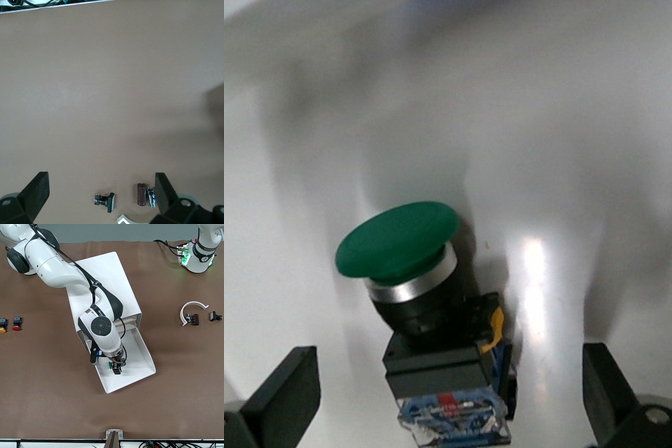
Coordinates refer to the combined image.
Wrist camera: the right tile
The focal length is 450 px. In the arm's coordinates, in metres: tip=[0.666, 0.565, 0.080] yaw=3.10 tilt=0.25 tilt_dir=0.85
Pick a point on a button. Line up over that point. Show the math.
Button: pixel (410, 258)
Going straight down, the gripper lands at: (450, 353)
Gap right in the picture ~ -0.004 m
Gap up in the picture ~ 0.051 m
Picture right, in the arm's axes = (cos(yaw), sin(yaw)) = (cos(3.10), sin(3.10)) = (-0.999, 0.042)
Picture up, in the arm's axes = (-sin(yaw), cos(yaw)) = (-0.042, -0.999)
Move = gap right * picture right + gap up * picture up = -0.004 * (-0.999, 0.042) + 0.051 * (-0.042, -0.999) = (0.002, -0.051) m
Goal = tip + move = (0.666, 0.565) + (0.002, -0.051) = (0.668, 0.514) m
Distance to move = sqrt(0.002**2 + (-0.051)**2) = 0.051 m
Lined up to begin with (within 0.02 m)? 0.051 >= 0.02, so no
